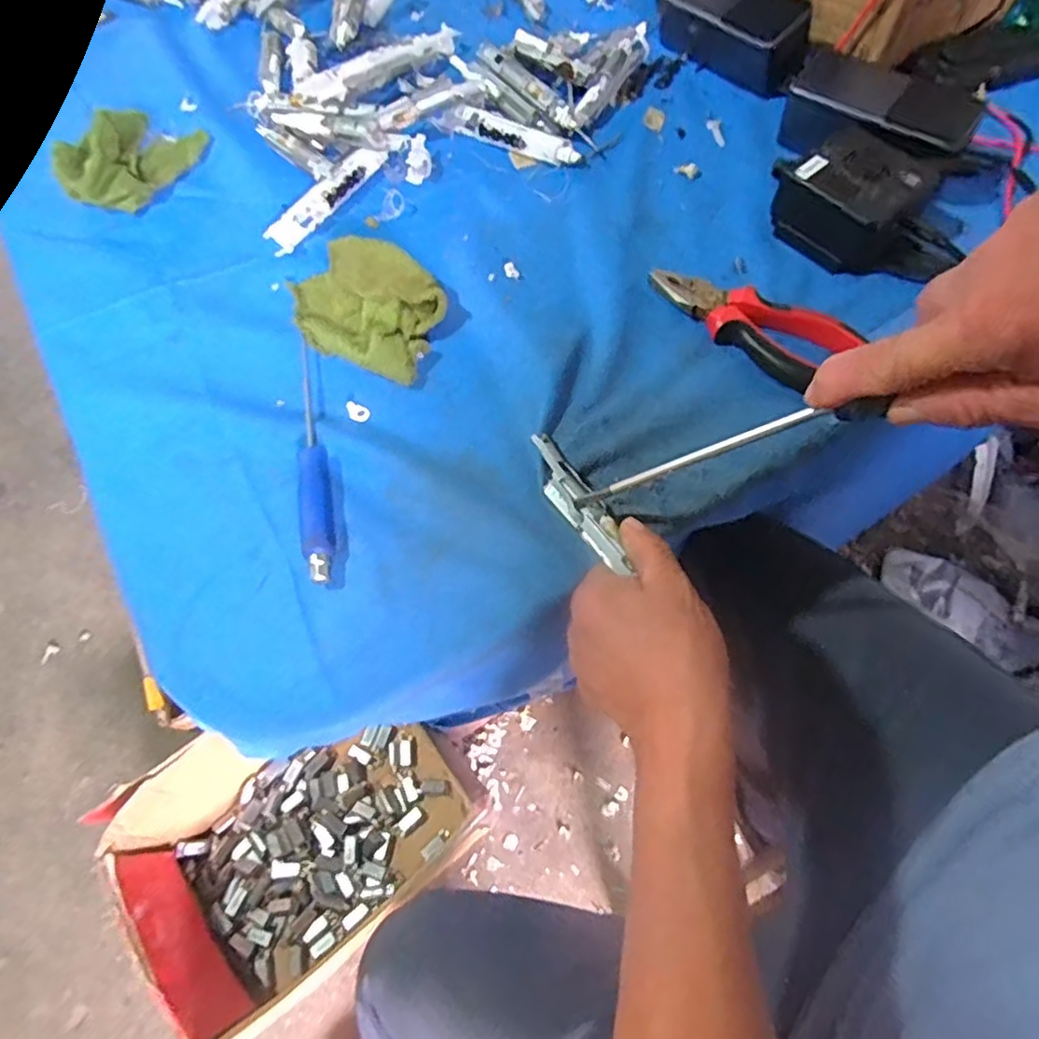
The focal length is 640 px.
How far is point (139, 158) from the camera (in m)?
0.524
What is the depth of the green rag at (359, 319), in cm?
46.0
